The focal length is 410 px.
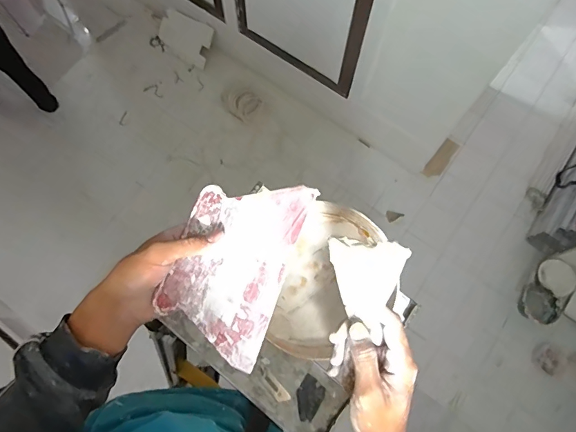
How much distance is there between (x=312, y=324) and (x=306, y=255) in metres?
0.095

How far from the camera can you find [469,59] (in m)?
1.951

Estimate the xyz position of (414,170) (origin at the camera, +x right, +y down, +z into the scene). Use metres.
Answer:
(0.834, -0.299, 2.740)

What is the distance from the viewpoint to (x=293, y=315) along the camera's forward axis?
0.567 metres

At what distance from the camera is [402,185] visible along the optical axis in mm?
2841

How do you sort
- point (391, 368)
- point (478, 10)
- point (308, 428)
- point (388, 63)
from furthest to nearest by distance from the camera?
point (388, 63) > point (478, 10) > point (308, 428) > point (391, 368)

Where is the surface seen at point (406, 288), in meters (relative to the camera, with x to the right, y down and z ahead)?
(0.792, 0.483, 2.769)

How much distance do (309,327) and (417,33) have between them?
1882mm

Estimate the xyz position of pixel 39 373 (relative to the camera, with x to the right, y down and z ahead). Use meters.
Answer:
(-0.223, 0.142, 0.372)

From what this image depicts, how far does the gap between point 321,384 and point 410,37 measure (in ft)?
6.400

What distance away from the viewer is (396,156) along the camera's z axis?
2.714m

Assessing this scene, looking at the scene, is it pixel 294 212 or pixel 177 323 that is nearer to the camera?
pixel 294 212

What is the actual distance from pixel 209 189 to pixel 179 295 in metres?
0.112

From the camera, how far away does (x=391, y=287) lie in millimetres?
386

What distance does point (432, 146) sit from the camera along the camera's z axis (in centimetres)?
249.1

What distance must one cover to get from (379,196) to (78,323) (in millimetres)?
2663

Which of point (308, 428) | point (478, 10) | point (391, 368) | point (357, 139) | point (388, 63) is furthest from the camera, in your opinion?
point (357, 139)

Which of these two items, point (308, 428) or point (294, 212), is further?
point (308, 428)

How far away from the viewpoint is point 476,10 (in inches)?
69.67

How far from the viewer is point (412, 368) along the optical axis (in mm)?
386

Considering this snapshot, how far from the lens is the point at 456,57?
198.5 centimetres

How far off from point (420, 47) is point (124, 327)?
2.079 metres

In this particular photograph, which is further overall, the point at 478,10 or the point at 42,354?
the point at 478,10
